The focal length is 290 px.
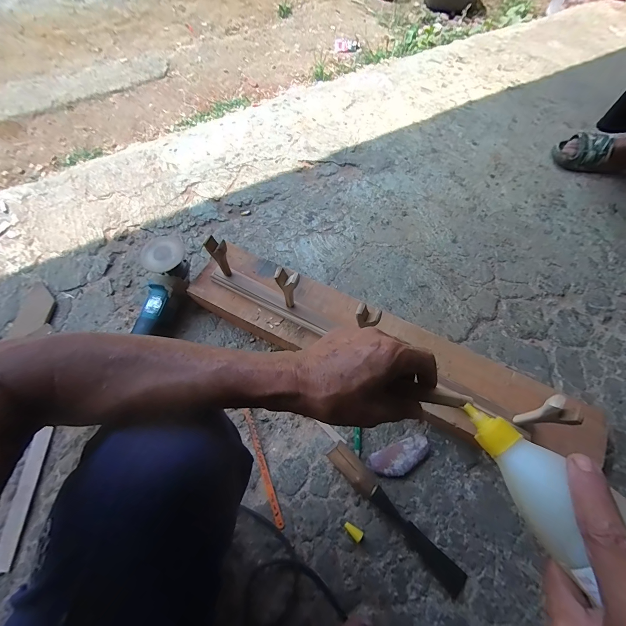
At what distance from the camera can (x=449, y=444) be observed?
0.564 metres

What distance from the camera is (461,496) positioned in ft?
1.739

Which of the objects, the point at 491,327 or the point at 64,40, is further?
the point at 64,40

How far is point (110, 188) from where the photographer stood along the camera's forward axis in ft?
2.692

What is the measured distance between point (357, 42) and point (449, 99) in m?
0.629

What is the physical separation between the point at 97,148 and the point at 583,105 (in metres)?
1.656

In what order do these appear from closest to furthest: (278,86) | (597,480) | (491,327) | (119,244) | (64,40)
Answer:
(597,480)
(491,327)
(119,244)
(278,86)
(64,40)

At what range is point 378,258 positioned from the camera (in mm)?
745

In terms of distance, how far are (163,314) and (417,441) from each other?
1.883 feet

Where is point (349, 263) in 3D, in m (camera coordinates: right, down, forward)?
(0.091, -0.124, 0.736)

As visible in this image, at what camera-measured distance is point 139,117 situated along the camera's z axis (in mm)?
1104

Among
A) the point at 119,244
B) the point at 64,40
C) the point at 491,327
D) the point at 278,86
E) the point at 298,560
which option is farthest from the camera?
the point at 64,40

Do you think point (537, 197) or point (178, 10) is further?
point (178, 10)

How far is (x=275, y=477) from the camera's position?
53.9cm

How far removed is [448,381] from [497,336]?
0.221 meters

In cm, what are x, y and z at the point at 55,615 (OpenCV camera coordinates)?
(-18.2, 21.3, 20.8)

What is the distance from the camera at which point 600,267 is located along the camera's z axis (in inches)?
28.76

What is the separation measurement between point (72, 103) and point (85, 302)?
0.965m

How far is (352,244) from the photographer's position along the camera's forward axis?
0.763m

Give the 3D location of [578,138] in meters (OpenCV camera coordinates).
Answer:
(0.779, -0.513, 0.864)

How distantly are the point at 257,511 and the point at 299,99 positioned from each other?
1194 mm

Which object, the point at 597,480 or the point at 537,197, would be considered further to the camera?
the point at 537,197

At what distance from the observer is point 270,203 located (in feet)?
2.679
